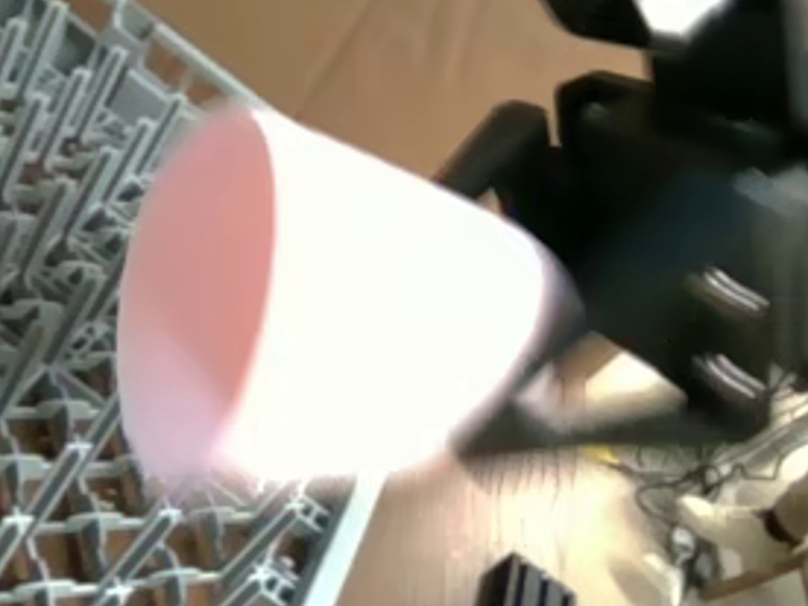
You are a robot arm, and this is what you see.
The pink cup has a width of 8 centimetres.
